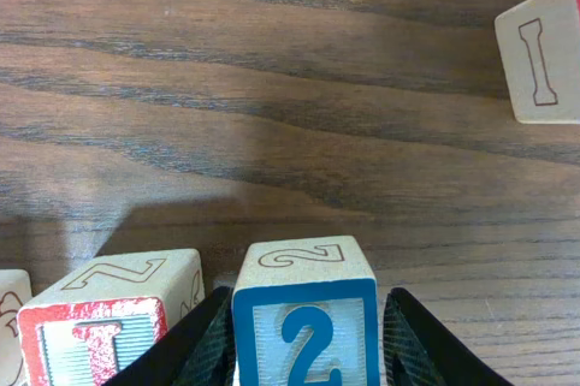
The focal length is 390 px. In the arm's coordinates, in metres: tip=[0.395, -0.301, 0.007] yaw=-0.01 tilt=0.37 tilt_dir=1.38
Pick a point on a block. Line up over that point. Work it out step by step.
Block: pixel (306, 289)
Spot straight below the gripper: (303, 308)
Error right in the picture ≈ -0.001 m
Error up in the picture ≈ 0.011 m
Picture right, in the arm's axes = (cos(yaw), sin(yaw)) = (cos(-0.01), sin(-0.01)) = (1.000, -0.010)
Picture up, in the arm's axes = (-sin(yaw), cos(yaw)) = (0.010, 1.000)
Move = error right × picture right + error up × picture up = -0.001 × (1.000, -0.010) + 0.011 × (0.010, 1.000) = (-0.001, 0.011) m
Target = tip + move = (0.395, -0.301) + (-0.001, 0.011) = (0.394, -0.290) m
Length of the move = √((-0.001)² + 0.011²) = 0.011 m
Lined up before moving (within 0.02 m)? 0.011 < 0.02, so yes
